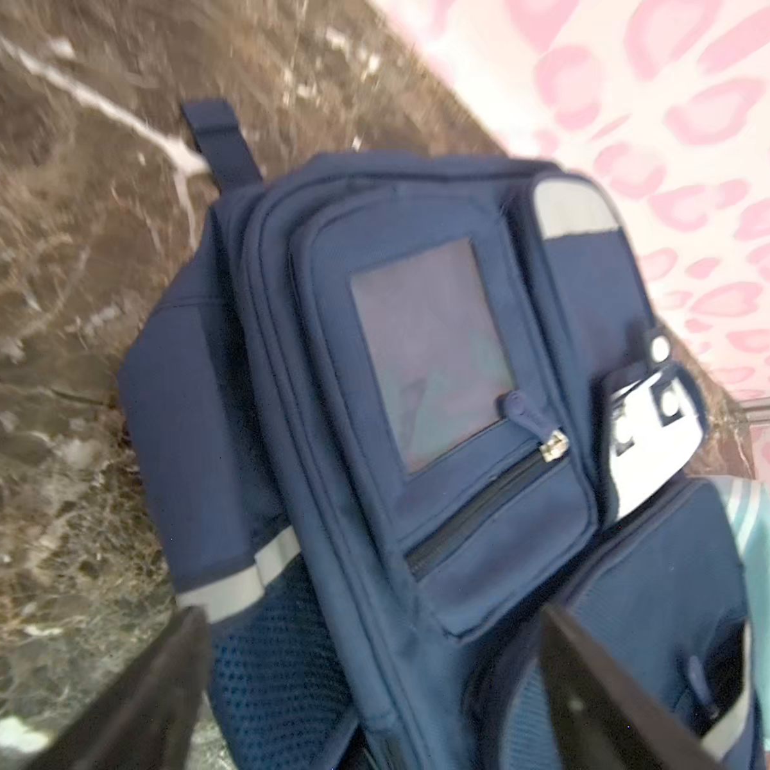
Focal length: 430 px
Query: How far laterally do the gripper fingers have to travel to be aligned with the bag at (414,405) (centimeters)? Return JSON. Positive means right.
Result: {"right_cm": 1.8}
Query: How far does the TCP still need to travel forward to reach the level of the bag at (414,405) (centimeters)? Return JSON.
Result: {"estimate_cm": 8.2}
